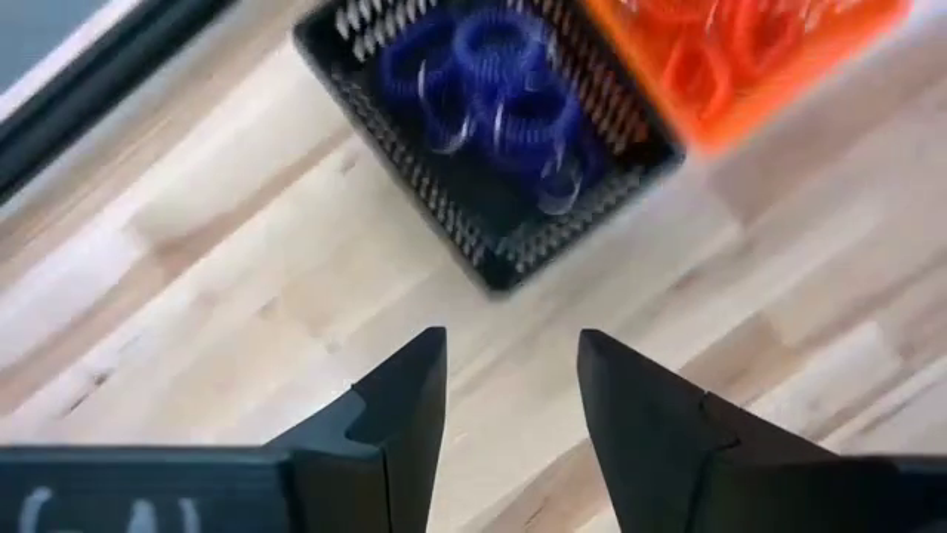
Q: What advance is still needed to bring the fingertips level with the black slotted plastic basket located at (521, 228) (cm)? Just the number.
A: 16.1
